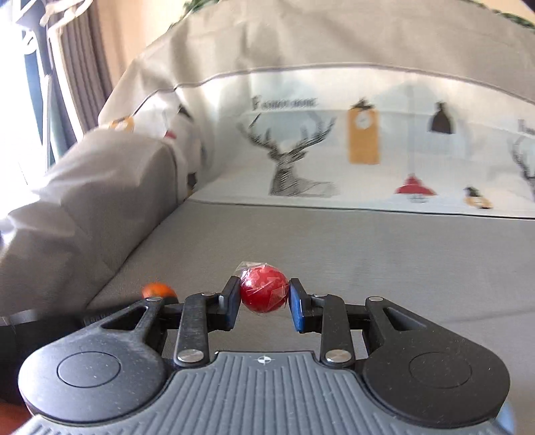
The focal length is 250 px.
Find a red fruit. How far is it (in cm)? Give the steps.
Position in the image: (264, 286)
Edges: (264, 264), (264, 312)
Size in the image = 312 - 264 = 48 px
True size ≈ 2.6 cm
Depth = focal length * true size / size in the image = 250 * 2.6 / 48 = 13.5 cm
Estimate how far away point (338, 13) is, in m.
0.350
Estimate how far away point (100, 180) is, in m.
0.286
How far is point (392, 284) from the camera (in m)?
0.270
